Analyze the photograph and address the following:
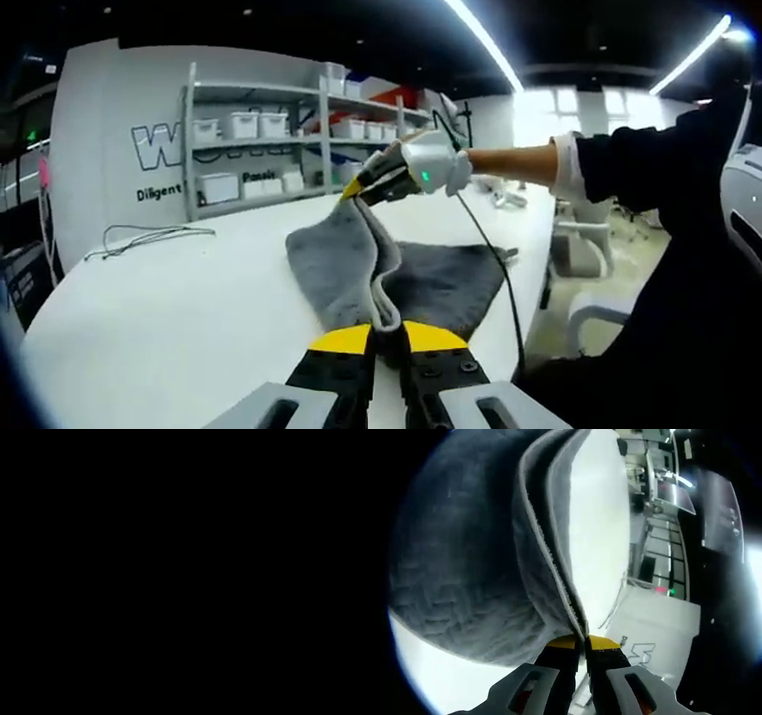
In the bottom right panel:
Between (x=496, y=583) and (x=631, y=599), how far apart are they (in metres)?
3.023

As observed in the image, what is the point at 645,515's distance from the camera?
214.9 cm

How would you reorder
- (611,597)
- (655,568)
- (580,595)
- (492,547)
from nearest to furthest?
1. (492,547)
2. (580,595)
3. (611,597)
4. (655,568)

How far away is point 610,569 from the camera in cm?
49.5

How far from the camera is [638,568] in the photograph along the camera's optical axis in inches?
100.17

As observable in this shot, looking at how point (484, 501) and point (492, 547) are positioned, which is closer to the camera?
point (484, 501)

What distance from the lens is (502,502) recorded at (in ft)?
0.270

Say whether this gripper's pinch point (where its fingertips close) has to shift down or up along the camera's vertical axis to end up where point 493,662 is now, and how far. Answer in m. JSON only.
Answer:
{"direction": "down", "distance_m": 0.063}

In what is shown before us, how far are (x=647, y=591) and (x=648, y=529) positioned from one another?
1444 mm

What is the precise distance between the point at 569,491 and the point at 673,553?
198.30 inches

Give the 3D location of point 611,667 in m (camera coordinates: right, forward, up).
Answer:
(0.021, 0.063, -0.057)

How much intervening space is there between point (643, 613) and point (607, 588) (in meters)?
2.540

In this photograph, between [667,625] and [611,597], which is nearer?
[611,597]

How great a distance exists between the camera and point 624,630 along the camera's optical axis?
252.7cm

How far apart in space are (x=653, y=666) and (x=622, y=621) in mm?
1332

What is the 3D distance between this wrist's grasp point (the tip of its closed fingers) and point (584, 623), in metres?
0.025

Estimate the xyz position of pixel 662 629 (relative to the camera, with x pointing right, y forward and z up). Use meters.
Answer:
(1.872, 2.195, -1.163)

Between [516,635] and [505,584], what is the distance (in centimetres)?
7.8

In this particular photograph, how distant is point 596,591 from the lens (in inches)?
16.34

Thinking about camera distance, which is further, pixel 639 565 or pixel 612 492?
pixel 639 565

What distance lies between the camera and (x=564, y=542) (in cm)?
20.6

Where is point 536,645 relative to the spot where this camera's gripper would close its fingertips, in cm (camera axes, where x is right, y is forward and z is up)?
(-8.4, 5.9, -6.2)

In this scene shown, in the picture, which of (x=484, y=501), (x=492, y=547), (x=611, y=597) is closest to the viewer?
(x=484, y=501)

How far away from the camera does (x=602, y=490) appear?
278 mm

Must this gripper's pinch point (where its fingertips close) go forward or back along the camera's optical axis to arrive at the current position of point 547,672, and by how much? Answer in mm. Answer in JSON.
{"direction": "back", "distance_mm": 72}

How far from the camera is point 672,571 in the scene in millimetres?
3415

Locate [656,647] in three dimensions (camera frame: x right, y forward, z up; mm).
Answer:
(1702, 2064, -1529)
